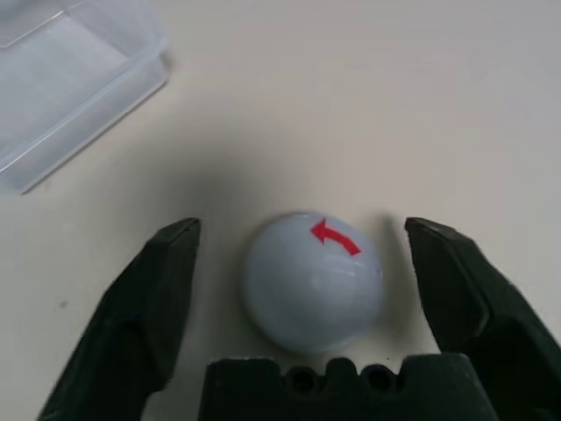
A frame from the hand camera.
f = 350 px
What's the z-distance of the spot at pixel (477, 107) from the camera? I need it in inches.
about 5.8 in
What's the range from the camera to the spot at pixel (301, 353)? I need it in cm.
about 11.1 cm
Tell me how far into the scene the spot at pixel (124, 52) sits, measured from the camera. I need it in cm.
about 18.0 cm
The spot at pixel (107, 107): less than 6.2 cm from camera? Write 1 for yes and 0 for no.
0
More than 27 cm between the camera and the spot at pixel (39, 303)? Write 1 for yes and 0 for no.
0
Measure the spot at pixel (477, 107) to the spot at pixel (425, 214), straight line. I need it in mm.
about 59 mm
